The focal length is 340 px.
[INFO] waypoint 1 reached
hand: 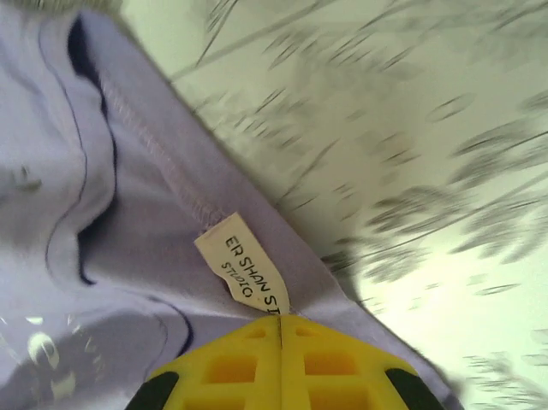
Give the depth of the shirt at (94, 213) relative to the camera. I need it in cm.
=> 12.7 cm
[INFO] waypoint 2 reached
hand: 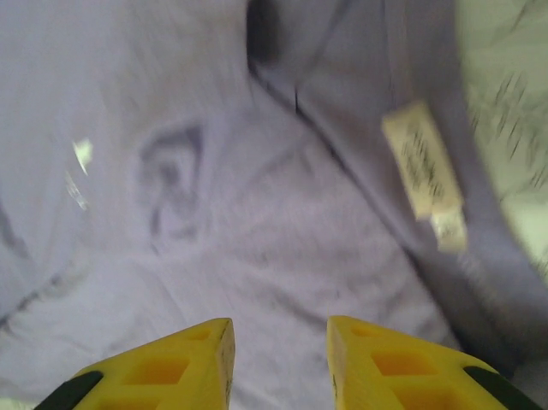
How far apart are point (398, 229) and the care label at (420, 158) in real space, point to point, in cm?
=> 3.0 cm
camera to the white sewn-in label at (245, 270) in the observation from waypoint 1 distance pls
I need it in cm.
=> 11.5 cm
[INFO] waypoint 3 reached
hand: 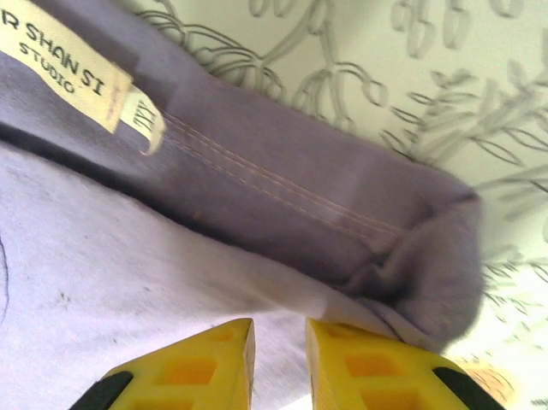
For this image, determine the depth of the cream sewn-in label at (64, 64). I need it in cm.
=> 7.8 cm
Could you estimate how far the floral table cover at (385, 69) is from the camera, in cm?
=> 5.9 cm
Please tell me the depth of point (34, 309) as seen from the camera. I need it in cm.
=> 12.2 cm
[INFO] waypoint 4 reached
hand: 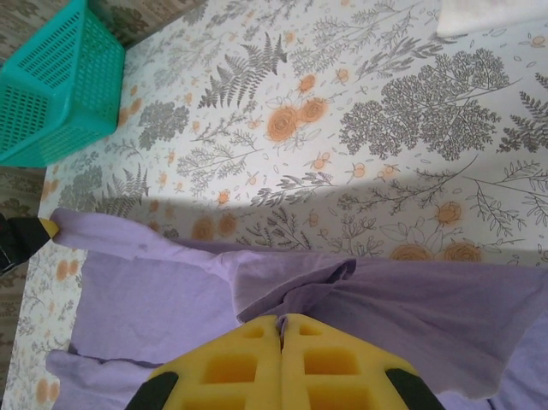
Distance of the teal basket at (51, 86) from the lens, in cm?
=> 78.3 cm
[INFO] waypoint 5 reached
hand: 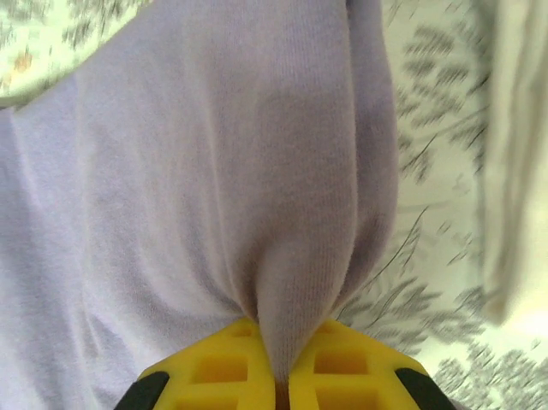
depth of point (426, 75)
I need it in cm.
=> 17.0 cm
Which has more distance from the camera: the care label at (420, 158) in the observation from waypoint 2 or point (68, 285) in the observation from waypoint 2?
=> Point (68, 285) in the observation from waypoint 2
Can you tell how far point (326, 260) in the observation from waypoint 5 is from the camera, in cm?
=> 7.5 cm
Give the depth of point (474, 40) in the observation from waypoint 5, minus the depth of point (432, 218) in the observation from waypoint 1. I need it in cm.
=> 7.0 cm
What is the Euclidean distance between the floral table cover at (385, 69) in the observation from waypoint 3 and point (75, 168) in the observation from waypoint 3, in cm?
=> 8.6 cm
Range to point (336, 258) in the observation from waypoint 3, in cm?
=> 8.2 cm
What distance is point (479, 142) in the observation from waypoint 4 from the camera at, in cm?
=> 28.4 cm
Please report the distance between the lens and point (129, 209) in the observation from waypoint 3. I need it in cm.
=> 9.2 cm
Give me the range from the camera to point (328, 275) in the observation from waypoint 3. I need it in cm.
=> 8.6 cm
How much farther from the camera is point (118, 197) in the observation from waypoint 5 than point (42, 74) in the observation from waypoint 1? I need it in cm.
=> 4.8 cm
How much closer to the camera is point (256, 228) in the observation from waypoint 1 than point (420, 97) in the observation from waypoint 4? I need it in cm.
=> 20.6 cm
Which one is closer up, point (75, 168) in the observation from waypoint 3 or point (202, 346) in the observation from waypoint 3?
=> Point (202, 346) in the observation from waypoint 3
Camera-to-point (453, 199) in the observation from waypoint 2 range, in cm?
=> 12.2 cm
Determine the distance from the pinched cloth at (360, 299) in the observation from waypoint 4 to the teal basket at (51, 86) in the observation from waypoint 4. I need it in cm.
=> 86.3 cm
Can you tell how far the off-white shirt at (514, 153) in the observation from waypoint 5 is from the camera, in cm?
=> 14.9 cm
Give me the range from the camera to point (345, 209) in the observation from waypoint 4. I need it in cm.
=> 33.8 cm
